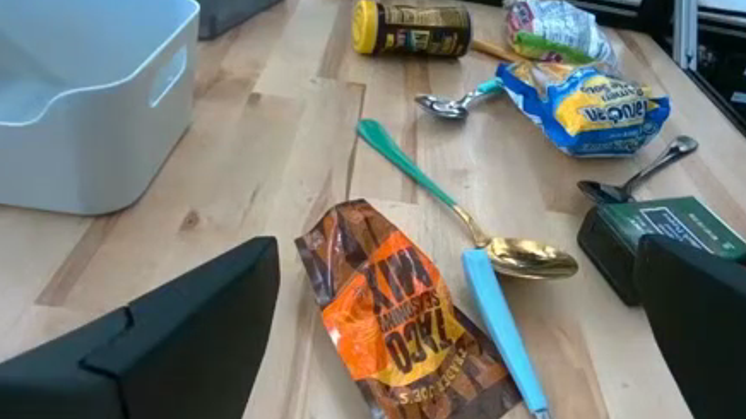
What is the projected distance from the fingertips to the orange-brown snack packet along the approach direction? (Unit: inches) 4.1 inches
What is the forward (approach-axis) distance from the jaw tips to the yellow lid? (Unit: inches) 16.7 inches
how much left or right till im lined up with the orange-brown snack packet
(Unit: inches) 0.3 inches left
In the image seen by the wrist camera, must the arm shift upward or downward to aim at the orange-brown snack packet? down
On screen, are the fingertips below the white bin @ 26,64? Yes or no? yes
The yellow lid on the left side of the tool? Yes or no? yes
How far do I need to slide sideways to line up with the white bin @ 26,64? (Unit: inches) 10.4 inches left
